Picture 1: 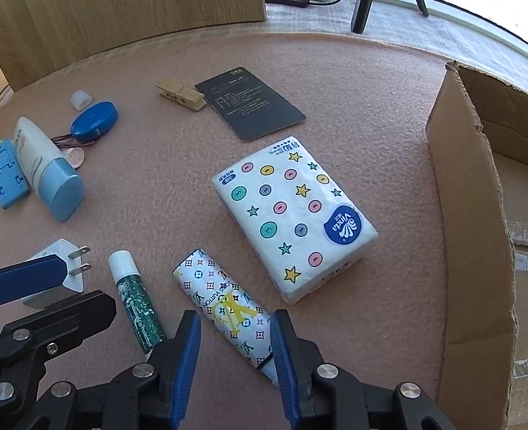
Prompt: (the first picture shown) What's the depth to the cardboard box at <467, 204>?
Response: Roughly 108 millimeters

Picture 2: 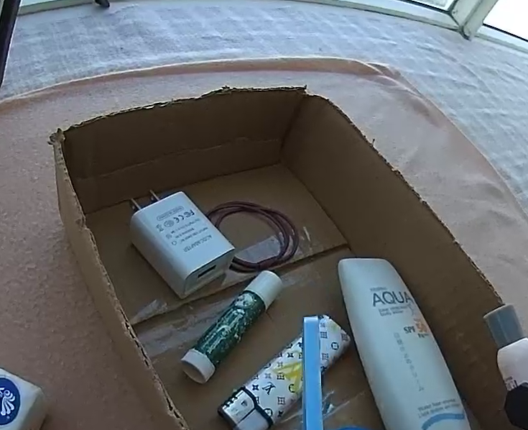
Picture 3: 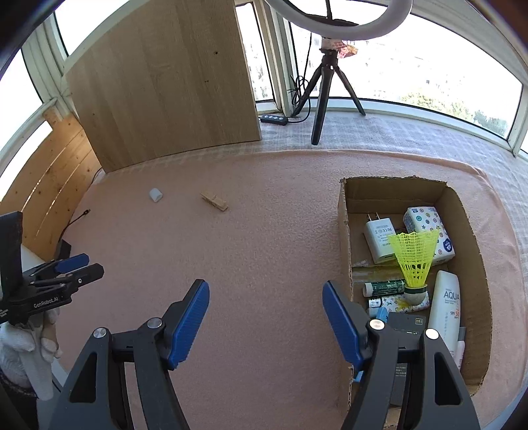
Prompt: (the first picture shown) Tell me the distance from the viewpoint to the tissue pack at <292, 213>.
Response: Roughly 129 millimeters

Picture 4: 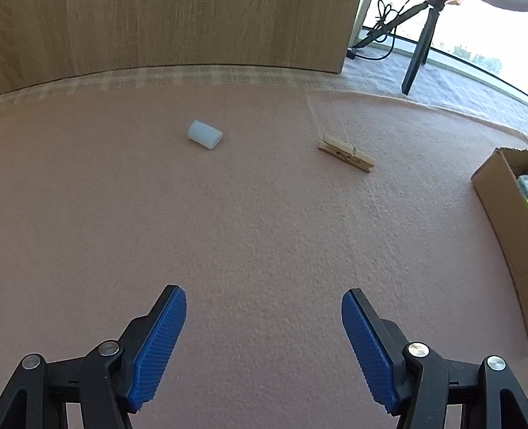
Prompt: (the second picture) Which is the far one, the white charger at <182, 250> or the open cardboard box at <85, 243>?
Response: The white charger

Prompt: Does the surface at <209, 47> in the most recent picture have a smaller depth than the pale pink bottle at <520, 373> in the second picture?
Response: No

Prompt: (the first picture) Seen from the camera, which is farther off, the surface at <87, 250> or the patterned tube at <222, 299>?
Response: The surface at <87, 250>

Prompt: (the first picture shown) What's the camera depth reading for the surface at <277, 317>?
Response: Roughly 110 millimeters

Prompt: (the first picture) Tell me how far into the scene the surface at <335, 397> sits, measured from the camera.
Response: Roughly 63 millimeters

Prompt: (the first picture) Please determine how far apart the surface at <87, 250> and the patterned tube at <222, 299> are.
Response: Roughly 101 millimeters

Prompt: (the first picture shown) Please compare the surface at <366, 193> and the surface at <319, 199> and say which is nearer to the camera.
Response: The surface at <319, 199>

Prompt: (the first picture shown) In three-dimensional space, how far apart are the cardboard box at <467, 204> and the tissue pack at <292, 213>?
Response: Roughly 89 millimeters

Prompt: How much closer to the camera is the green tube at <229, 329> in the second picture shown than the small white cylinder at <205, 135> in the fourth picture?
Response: 57 millimeters

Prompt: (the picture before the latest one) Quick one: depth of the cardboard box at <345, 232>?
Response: Roughly 191 millimeters

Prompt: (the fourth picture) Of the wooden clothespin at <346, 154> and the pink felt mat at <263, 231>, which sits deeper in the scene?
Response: The wooden clothespin

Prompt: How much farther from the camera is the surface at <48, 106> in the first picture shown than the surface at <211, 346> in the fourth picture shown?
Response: 105 millimeters

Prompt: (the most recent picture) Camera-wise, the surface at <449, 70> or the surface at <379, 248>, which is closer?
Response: The surface at <379, 248>

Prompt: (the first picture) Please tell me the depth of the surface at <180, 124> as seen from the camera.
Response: Roughly 210 millimeters

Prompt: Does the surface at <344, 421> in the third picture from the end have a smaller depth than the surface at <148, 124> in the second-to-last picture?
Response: Yes

